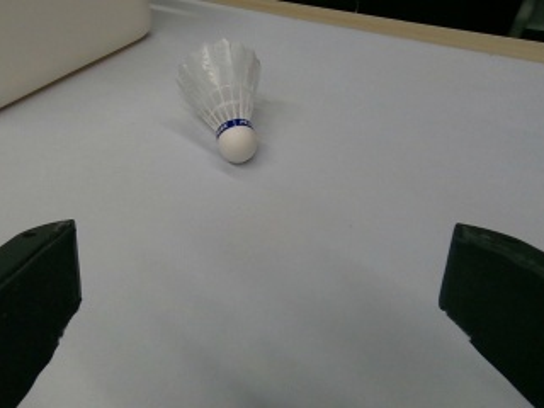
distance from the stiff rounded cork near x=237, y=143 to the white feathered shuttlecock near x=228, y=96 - 3.5 cm
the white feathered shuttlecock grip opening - 5.3 cm
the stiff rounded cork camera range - 23.5 cm
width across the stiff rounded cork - 2.5 cm
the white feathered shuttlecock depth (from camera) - 24.5 cm
